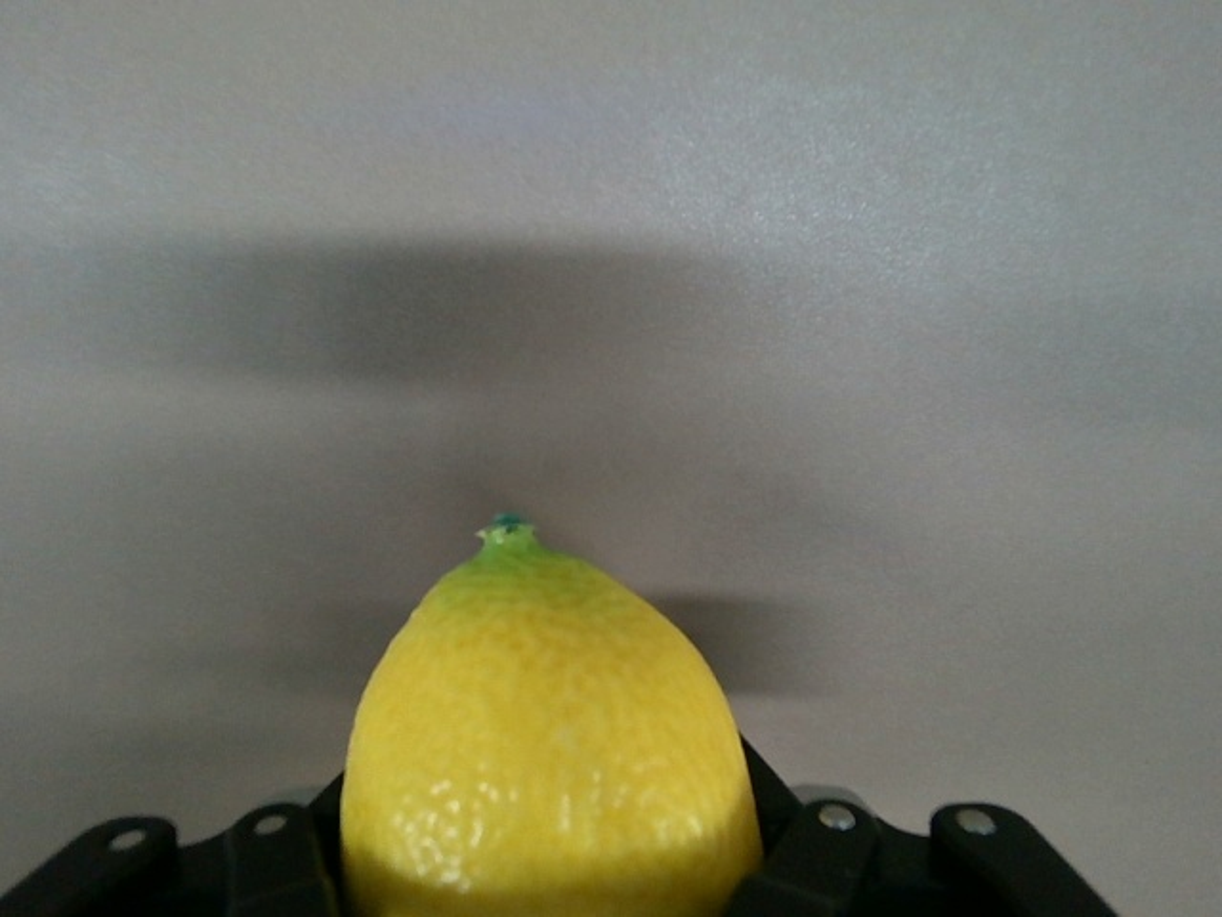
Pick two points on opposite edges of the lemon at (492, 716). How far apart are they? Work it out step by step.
Actual span ≈ 6.2 cm
Edges: (356, 716), (730, 716)
Span in pixels = 730 - 356 = 374 px
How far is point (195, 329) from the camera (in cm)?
17.1
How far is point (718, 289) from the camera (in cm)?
16.4
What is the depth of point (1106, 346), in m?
0.165
